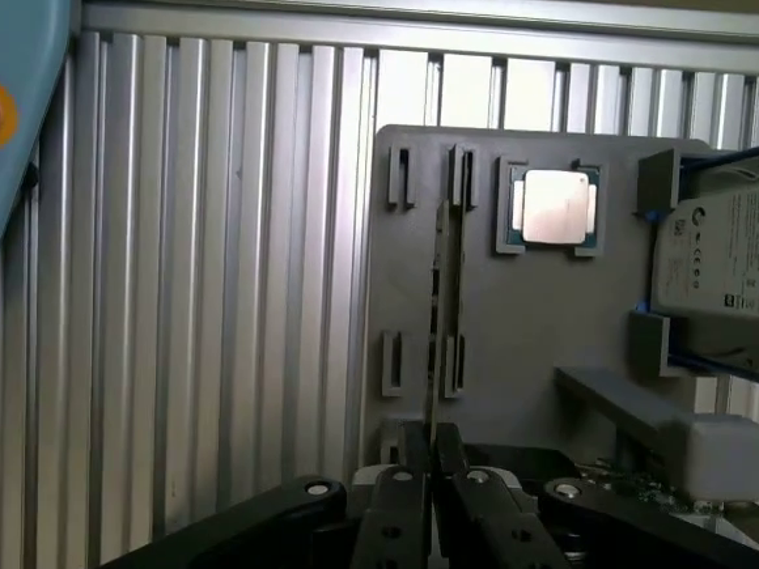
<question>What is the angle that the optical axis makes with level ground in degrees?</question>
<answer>89°</answer>
